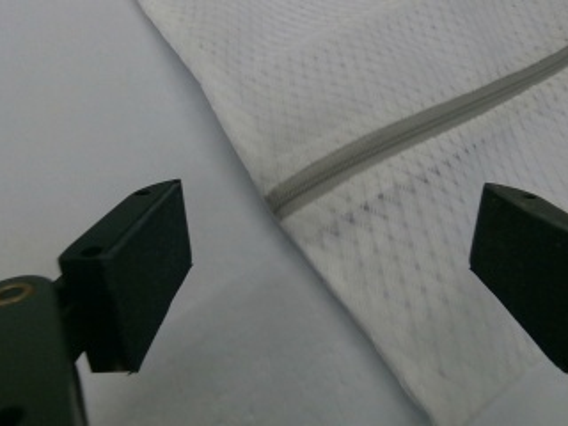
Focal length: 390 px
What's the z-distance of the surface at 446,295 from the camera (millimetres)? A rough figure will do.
roughly 126 mm
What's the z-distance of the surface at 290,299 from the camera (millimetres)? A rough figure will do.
roughly 131 mm
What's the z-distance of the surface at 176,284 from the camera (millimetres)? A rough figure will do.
roughly 99 mm
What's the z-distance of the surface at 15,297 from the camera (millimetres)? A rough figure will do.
roughly 70 mm
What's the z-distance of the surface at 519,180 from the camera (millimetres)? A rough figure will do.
roughly 149 mm
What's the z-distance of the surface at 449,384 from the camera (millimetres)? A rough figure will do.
roughly 115 mm
